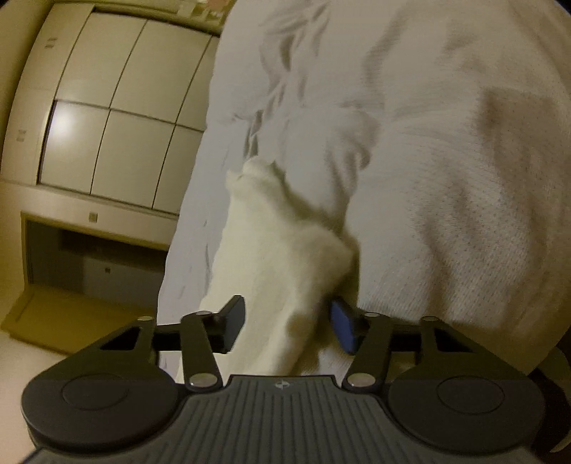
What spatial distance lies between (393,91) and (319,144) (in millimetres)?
94

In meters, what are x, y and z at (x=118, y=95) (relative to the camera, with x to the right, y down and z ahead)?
(-1.384, -1.220, 1.613)

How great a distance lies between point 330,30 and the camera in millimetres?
258

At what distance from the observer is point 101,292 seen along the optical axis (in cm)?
298.7

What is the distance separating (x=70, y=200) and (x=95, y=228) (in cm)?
35.9

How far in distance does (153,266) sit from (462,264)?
371.1 cm

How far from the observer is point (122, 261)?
3063 millimetres

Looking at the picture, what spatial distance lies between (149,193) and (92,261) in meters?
1.661

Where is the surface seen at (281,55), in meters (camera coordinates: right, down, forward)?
(-0.010, -0.332, 0.385)

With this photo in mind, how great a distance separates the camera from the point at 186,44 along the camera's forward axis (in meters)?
1.649

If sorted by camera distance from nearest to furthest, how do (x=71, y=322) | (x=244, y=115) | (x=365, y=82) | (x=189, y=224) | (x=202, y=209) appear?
(x=365, y=82)
(x=244, y=115)
(x=202, y=209)
(x=189, y=224)
(x=71, y=322)

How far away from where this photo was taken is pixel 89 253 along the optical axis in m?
2.775

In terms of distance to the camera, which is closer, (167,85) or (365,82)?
(365,82)

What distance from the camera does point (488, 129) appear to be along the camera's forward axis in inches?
3.64

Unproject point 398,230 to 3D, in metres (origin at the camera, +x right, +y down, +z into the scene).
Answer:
(0.060, -0.007, 0.136)

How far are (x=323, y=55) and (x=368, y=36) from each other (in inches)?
3.88

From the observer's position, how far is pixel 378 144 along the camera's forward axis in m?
0.163

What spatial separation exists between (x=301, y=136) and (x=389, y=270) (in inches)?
7.77

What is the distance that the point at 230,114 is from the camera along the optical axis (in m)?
0.666

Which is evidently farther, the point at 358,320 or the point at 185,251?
the point at 185,251

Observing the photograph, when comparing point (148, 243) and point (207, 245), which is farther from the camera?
point (148, 243)

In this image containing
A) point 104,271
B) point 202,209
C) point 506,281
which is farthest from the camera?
point 104,271

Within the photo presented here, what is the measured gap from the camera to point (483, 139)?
0.312ft
